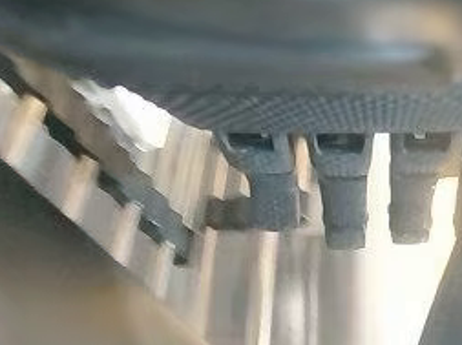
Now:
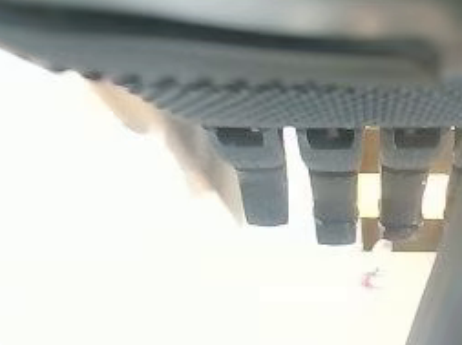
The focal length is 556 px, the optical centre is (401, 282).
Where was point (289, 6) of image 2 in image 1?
moved
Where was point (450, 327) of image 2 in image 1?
moved
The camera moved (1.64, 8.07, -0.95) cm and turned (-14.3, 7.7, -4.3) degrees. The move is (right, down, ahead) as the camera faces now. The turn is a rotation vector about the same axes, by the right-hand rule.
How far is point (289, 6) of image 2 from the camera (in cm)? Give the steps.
Same point in image 1: it moved, so can't triangulate
Estimated depth ≈ 5.1 cm
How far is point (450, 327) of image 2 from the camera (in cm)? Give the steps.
Same point in image 1: it moved, so can't triangulate
Estimated depth ≈ 6.4 cm
